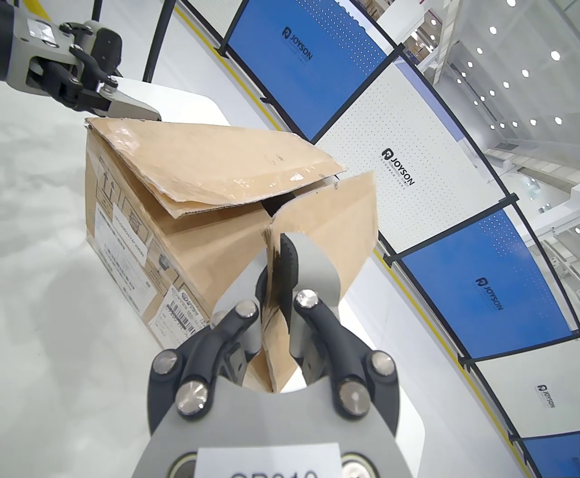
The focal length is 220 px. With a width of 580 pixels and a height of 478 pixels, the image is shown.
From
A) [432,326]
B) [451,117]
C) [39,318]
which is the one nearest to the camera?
[39,318]

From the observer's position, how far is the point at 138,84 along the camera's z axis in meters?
0.451

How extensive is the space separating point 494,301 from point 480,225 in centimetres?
76.1

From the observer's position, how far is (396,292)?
2069 millimetres

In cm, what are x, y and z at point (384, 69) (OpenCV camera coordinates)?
(88.8, -142.7, 172.1)

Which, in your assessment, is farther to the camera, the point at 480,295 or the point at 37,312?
the point at 480,295

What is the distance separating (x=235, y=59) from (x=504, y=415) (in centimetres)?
493.2

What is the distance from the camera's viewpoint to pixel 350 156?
85.70 inches

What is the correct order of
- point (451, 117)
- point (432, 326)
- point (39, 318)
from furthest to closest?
point (432, 326) > point (451, 117) > point (39, 318)

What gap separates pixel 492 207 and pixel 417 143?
0.814m

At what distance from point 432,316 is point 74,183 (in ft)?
9.777

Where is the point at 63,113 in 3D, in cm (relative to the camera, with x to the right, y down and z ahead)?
(-33.7, -20.1, 32.3)

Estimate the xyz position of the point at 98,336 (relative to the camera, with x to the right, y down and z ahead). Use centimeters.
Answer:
(-19.3, 10.3, 23.4)

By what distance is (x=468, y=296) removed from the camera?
2025 mm

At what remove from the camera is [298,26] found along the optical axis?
1.835 m

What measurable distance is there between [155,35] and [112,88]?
0.596 m

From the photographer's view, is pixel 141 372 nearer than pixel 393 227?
Yes

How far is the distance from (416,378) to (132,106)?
86.64 inches

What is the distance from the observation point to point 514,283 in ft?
5.809

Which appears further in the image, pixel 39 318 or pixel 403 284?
pixel 403 284

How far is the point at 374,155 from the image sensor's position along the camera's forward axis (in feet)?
6.728

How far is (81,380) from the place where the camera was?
0.210 meters

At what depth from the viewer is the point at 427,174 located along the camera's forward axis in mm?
1867
